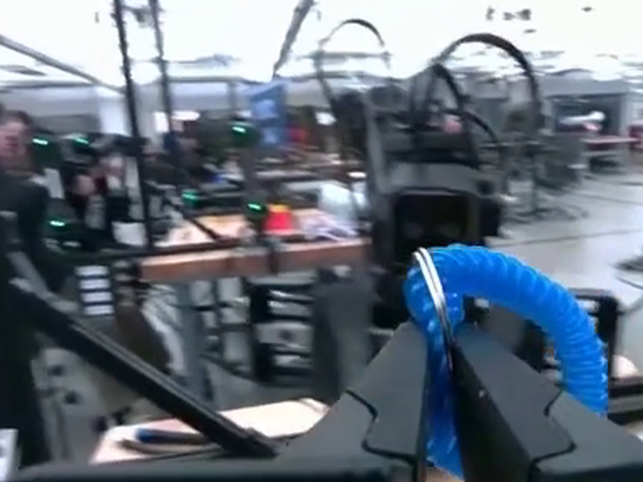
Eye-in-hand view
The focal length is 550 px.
<question>What planar nudge makes the fingers point straight at the blue coil at (x=484, y=275), in centimeters? Tell me briefly.</question>
<answer>That's 0.8 cm to the right and 1.4 cm up.</answer>
<question>What is the depth value of the blue coil at (x=484, y=275), in centimeters? Tell me briefly.</question>
<answer>I'd estimate 10.8 cm.</answer>
